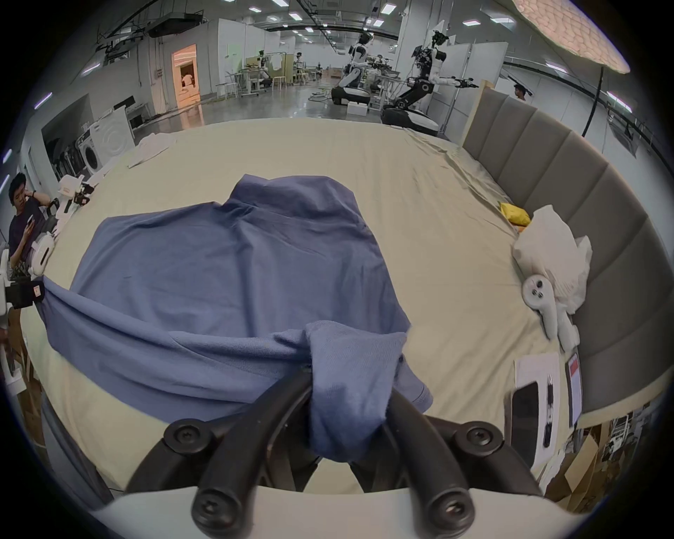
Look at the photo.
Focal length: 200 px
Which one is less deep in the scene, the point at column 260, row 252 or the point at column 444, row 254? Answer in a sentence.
The point at column 260, row 252 is nearer the lens.
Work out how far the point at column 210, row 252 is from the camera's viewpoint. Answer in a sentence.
I'd estimate 24.9 cm.
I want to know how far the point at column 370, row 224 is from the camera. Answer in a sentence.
The camera is 31.3 cm from the point at column 370, row 224.
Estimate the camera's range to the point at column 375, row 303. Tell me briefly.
Depth: 23.0 cm.
